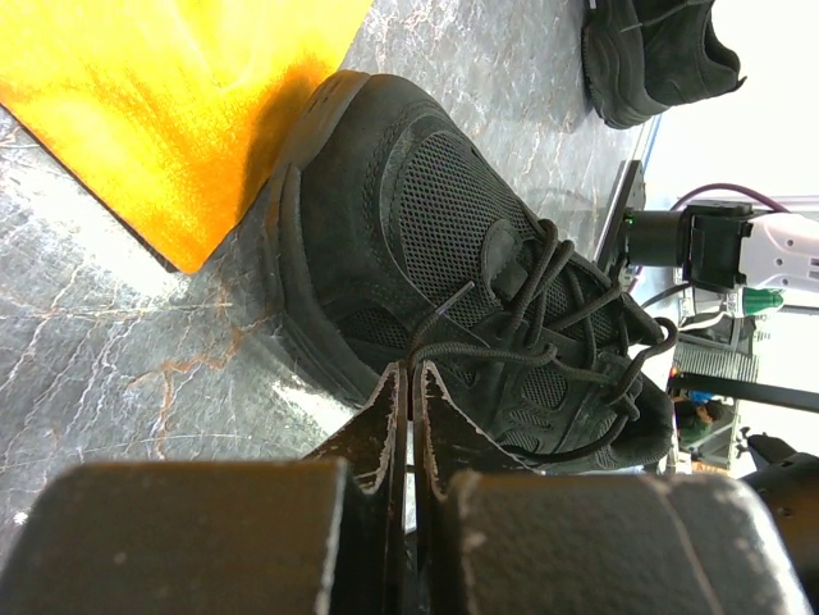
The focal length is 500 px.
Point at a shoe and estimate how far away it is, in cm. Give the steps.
Location: (655, 57)
Edge pixels: (586, 74), (713, 29)
Size in the image = √((713 - 586)² + (74 - 29)²) = 135 px
Actual size ≈ 10.7 cm
Depth = focal length × actual size / size in the image = 500 × 10.7 / 135 = 39.6 cm
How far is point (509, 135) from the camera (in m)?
0.335
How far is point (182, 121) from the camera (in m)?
0.138
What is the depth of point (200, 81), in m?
0.133
